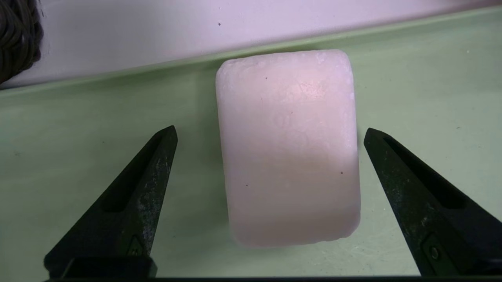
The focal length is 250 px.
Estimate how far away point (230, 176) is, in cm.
11.1
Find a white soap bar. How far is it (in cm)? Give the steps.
Pixel: (284, 91)
Edge pixels: (281, 53), (299, 244)
Apparent size = √((299 − 281)² + (244 − 53)²) = 192 px
Actual size ≈ 8.5 cm
Distance = focal length × actual size / apparent size = 250 × 8.5 / 192 = 11.1 cm
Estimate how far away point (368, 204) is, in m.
0.143
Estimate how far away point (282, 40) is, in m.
0.137
